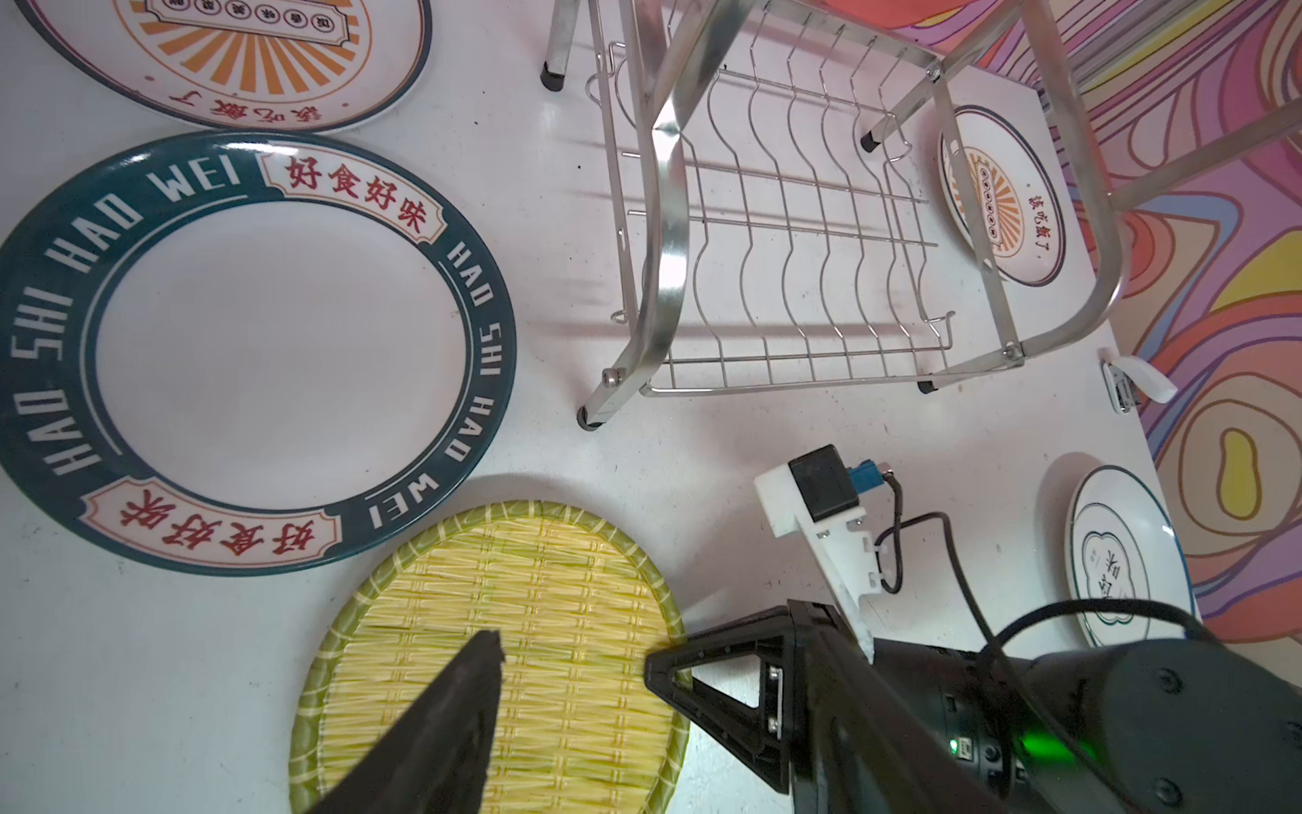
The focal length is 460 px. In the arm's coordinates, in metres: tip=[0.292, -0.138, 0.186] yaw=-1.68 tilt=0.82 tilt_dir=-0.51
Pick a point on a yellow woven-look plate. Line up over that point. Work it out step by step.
Yellow woven-look plate: pixel (526, 569)
Where the gripper would land: (529, 589)
Error right in the image ≈ -0.002 m
Error up in the image ≈ 0.010 m
Image right, in the arm's axes = (cos(yaw), sin(yaw)) = (cos(-1.68), sin(-1.68)) = (-0.109, -0.994)
Image up, in the arm's axes = (-sin(yaw), cos(yaw)) = (0.994, -0.109)
Move = error right · image right + error up · image up = -0.002 · (-0.109, -0.994) + 0.010 · (0.994, -0.109) = (0.010, 0.001) m
New position = tip + move = (0.292, -0.138) + (0.010, 0.001) = (0.302, -0.137) m
Distance to move = √(0.010² + 0.001²) = 0.010 m
Lined up to begin with (within 0.02 m)? 0.010 < 0.02, so yes
